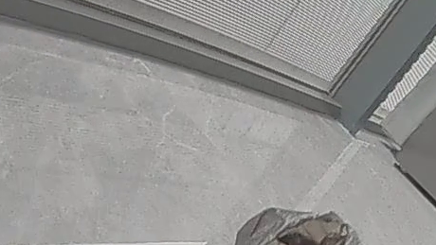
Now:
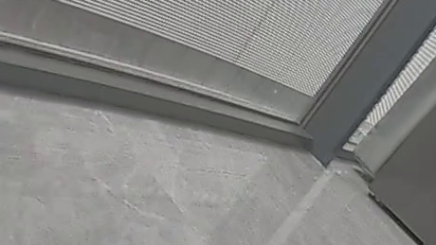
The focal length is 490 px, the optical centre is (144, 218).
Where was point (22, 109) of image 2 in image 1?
[67, 59]
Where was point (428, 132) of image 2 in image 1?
out of view
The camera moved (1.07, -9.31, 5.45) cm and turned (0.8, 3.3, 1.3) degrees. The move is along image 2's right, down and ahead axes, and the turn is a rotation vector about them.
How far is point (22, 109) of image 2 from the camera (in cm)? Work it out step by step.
In image 1: (67, 59)
Lens distortion: too large to triangulate
Depth ≈ 84.2 cm
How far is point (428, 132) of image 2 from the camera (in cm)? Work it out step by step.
In image 1: out of view, so can't triangulate
Depth ≈ 149.9 cm
